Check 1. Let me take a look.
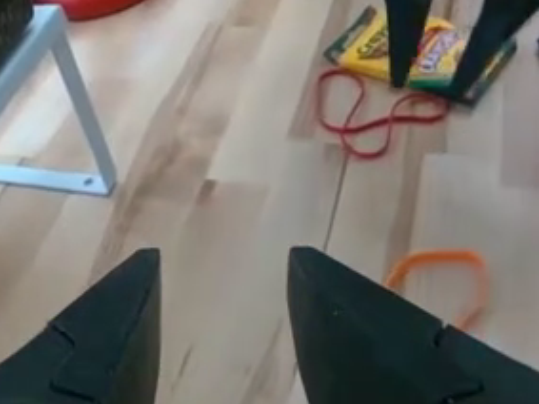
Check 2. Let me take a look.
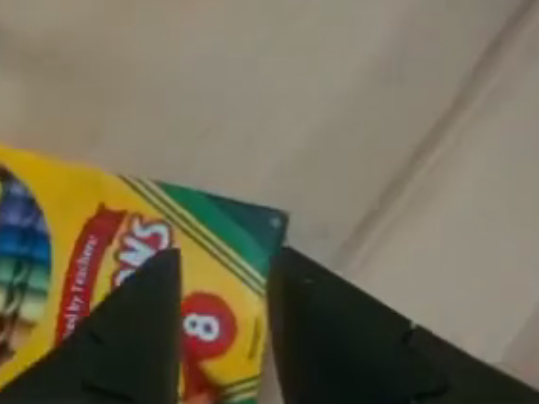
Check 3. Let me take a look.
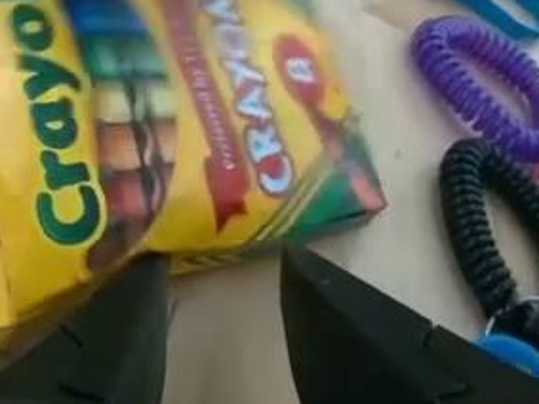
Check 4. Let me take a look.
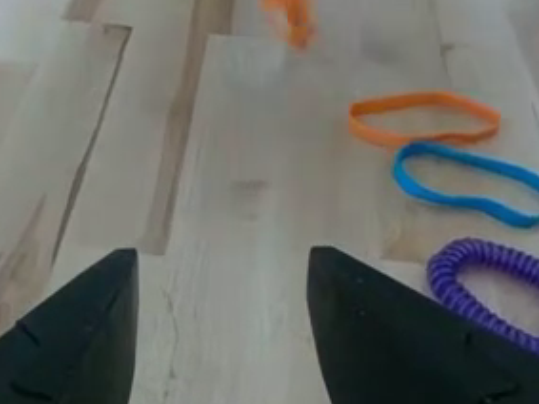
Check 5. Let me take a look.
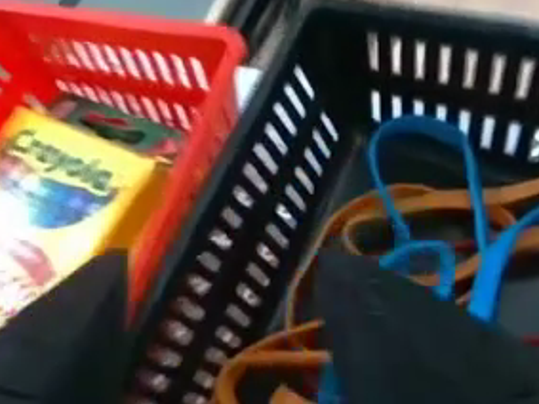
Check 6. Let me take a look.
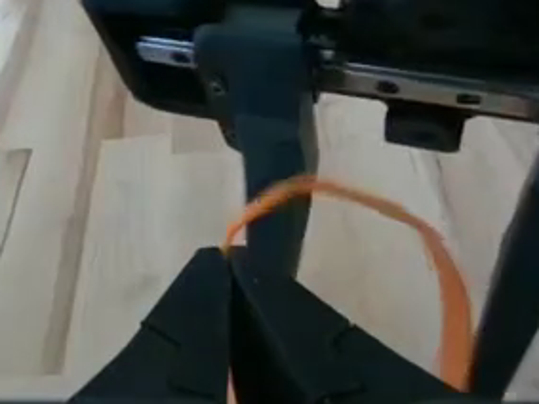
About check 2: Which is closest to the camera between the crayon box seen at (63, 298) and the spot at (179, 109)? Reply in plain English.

The nearer one is the crayon box seen at (63, 298).

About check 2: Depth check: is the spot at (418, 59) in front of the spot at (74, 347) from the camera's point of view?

No.

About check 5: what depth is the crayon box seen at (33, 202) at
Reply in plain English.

Its depth is about 188mm.

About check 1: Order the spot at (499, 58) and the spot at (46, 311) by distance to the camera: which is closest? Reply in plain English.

Pretty sure it's the spot at (46, 311).

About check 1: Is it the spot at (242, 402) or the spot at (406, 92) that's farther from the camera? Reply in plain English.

That would be the spot at (406, 92).

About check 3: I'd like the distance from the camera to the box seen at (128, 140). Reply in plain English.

I'd say 102mm.

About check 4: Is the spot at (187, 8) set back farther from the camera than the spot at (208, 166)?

Yes.

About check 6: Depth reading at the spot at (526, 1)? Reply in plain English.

The depth is 151mm.

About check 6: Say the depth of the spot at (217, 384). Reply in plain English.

62mm from the camera.

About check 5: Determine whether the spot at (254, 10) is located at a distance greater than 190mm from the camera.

Yes.

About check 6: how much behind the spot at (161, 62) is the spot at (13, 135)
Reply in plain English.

by 191mm

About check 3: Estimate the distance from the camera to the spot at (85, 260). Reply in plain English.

The depth is 94mm.

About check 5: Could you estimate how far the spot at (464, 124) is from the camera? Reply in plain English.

That's 191mm.

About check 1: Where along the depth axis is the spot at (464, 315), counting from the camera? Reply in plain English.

The spot at (464, 315) sits about 330mm away.

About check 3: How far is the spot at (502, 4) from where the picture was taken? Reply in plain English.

Close to 252mm.

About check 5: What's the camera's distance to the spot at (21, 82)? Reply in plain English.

About 222mm.

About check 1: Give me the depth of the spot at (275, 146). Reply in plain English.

The spot at (275, 146) sits about 423mm away.

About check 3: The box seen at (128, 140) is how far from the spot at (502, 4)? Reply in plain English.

roughly 200mm

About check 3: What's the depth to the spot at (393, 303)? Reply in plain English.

That's 86mm.

